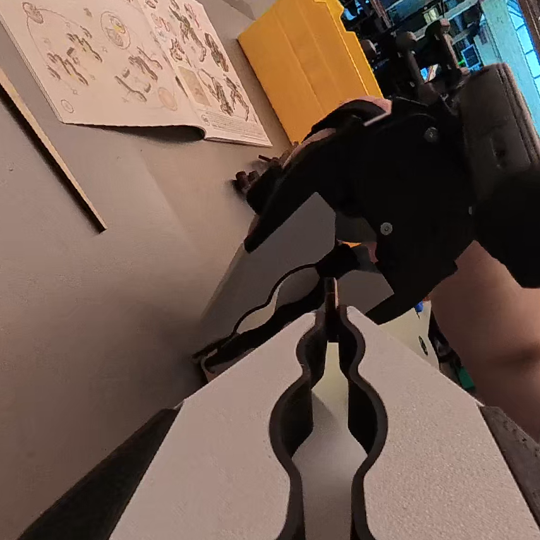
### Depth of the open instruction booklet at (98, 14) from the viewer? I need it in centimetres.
33.7 cm.

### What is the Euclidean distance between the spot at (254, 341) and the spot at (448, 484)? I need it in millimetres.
184 mm.

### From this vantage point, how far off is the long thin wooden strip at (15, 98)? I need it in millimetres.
245 mm.

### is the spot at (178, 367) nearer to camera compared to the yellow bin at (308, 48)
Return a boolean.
True

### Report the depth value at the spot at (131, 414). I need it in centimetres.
21.2 cm.

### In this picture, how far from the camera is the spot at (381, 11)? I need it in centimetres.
537.5 cm.

